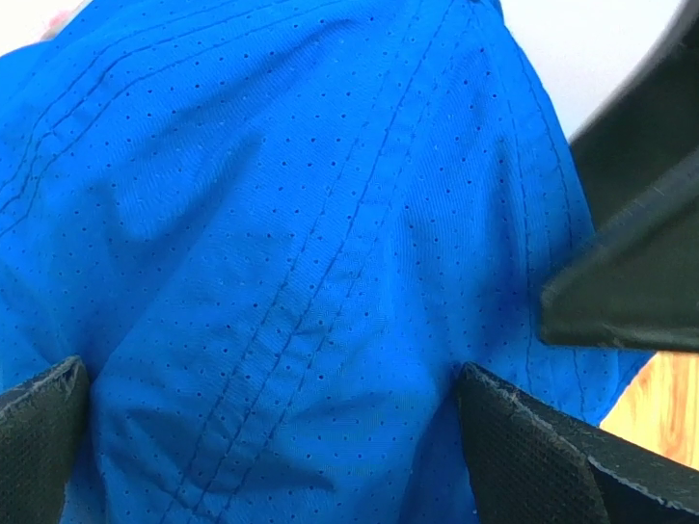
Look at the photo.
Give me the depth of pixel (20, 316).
Around 0.130 m.
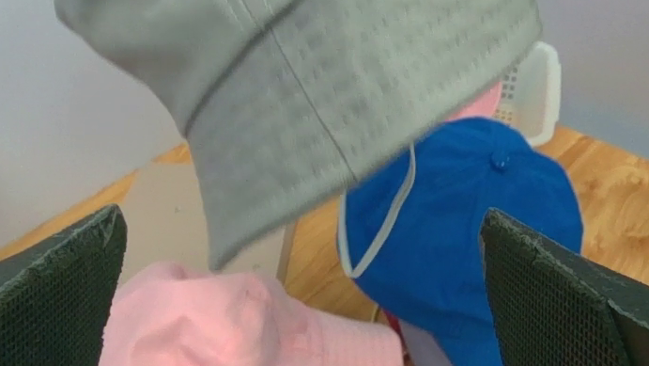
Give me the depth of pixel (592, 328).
Around 0.095 m.
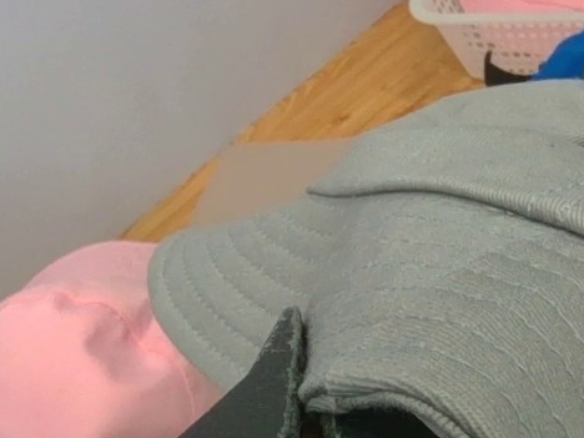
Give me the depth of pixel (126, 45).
Around 0.755 m.
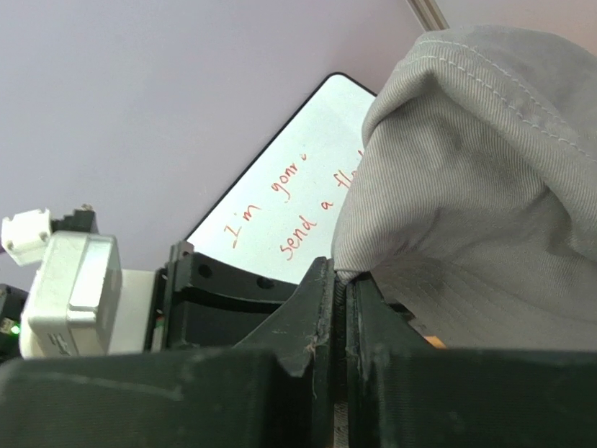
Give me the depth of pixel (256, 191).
Around 0.790 m.
